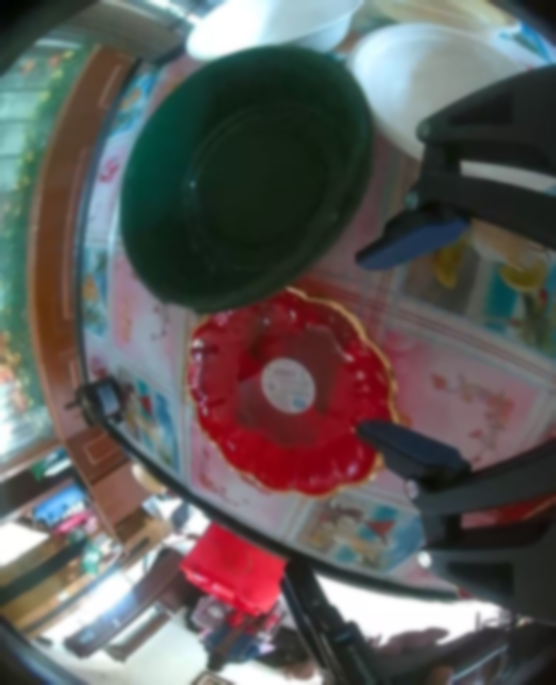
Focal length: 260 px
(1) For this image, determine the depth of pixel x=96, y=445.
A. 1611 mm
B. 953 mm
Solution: B
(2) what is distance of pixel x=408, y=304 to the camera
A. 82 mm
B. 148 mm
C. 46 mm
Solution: B
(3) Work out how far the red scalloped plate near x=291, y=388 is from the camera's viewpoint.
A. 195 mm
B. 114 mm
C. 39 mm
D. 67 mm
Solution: A
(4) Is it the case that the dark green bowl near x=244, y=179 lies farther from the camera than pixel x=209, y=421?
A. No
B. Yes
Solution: A
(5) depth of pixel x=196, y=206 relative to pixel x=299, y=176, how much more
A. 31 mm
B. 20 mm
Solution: A
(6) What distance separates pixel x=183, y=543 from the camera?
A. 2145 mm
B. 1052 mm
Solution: A
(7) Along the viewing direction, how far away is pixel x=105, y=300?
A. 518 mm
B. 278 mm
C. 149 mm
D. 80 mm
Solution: B
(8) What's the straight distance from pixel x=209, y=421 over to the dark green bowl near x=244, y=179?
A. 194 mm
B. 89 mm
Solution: A
